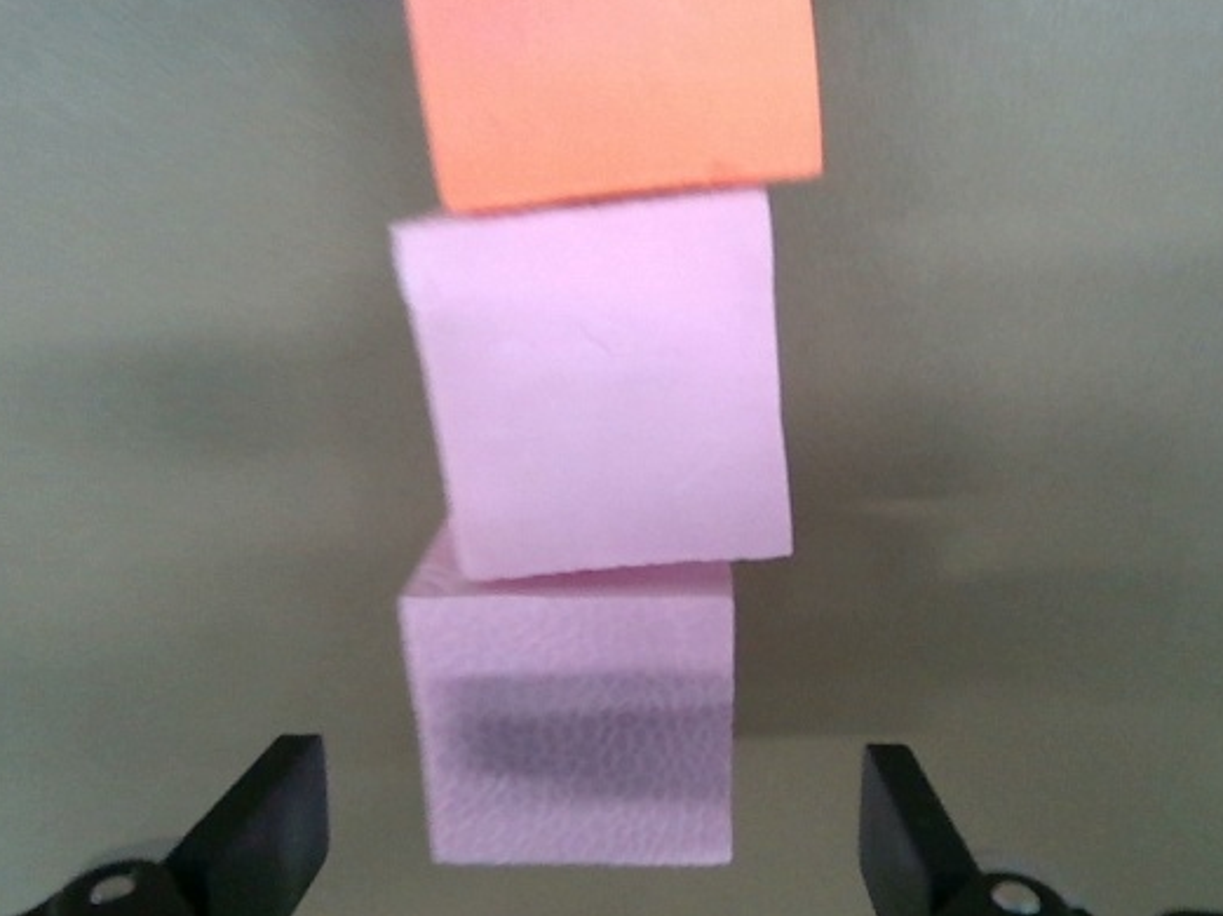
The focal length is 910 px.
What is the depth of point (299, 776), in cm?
13.8
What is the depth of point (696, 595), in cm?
15.4
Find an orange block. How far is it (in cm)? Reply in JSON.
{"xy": [611, 24], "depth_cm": 12.8}
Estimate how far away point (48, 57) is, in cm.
19.1
